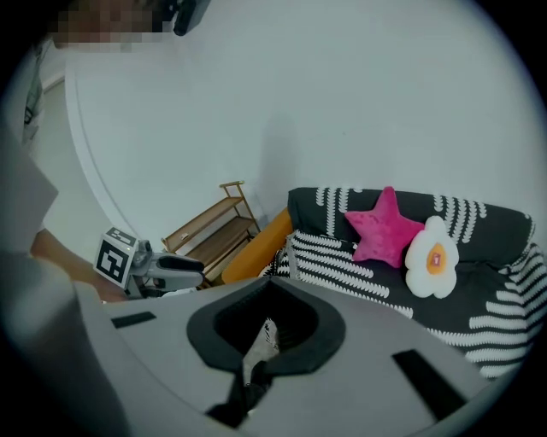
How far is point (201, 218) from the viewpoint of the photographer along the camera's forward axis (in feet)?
3.107

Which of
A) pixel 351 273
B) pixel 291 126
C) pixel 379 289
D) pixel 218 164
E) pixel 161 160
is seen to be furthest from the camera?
pixel 218 164

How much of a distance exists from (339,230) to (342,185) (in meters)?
0.256

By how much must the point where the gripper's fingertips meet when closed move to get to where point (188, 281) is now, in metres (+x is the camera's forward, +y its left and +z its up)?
(0.085, 0.143, -0.061)

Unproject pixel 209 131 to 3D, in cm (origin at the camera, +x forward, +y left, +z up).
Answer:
(97.9, 57.3, 77.5)

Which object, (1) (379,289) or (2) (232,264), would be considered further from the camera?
(2) (232,264)

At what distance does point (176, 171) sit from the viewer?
0.870 meters

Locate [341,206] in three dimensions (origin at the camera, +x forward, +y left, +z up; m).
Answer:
(0.645, -0.366, 0.054)

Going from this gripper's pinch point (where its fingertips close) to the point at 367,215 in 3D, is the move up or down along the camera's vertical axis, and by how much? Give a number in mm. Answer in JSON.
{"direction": "up", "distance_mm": 60}

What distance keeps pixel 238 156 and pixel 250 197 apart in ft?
1.254

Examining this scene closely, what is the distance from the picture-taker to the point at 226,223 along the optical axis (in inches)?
49.08

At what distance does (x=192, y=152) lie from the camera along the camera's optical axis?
36.63 inches

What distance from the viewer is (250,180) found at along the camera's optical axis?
1.055 m

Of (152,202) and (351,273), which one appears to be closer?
(351,273)

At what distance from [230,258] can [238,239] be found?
430mm

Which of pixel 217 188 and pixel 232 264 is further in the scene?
pixel 217 188

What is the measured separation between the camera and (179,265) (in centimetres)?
23.2

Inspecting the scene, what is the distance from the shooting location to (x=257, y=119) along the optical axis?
69.2 cm

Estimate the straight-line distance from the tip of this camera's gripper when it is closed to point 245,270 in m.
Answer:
0.576

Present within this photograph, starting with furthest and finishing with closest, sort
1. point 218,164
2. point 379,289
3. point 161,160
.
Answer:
1. point 218,164
2. point 161,160
3. point 379,289

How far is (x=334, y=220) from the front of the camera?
0.693 metres

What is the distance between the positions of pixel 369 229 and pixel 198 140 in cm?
135.8

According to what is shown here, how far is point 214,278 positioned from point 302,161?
1307 mm

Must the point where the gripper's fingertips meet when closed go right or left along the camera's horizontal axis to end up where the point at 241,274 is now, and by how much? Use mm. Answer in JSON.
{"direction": "left", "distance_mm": 151}

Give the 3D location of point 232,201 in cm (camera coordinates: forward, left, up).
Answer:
(102.3, 32.8, 13.1)

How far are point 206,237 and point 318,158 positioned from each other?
1.114 meters

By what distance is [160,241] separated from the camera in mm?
847
